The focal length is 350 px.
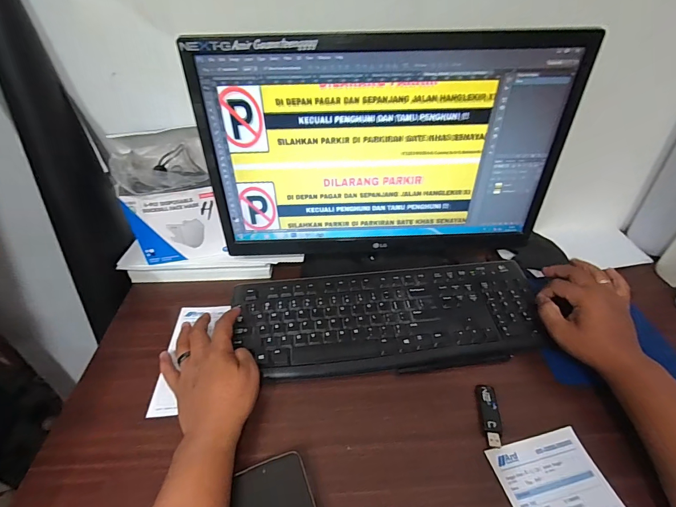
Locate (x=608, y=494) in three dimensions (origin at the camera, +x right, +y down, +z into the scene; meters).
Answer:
(0.266, 0.237, 0.345)

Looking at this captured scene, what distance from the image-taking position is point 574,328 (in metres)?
0.42

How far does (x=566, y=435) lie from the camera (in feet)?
1.27

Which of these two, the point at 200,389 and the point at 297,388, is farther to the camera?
the point at 297,388

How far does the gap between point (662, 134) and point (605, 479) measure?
54.1cm

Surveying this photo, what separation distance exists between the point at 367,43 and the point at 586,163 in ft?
1.91

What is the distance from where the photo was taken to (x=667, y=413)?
35.1 cm

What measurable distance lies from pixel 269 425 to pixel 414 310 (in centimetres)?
23.9

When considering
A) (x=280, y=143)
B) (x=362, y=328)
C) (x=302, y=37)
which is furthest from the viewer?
(x=362, y=328)

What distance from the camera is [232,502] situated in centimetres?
33.2

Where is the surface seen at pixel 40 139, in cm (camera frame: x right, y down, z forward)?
(-38.5, -14.7, 45.3)

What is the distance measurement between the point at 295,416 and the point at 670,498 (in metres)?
0.37

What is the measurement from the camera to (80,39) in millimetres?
431

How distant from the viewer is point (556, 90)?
1.304 feet

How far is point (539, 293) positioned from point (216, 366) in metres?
0.44

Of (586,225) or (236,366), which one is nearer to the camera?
(236,366)

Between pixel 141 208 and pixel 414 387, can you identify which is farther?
pixel 141 208

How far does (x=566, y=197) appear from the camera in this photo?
75.0 cm

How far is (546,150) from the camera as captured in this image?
1.439 feet

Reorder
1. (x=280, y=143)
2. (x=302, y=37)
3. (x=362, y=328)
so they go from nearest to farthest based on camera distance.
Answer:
(x=302, y=37), (x=280, y=143), (x=362, y=328)

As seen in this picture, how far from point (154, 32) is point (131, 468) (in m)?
0.50

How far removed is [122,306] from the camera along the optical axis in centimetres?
54.3

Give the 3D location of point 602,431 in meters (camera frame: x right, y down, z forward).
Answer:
(0.295, 0.199, 0.391)
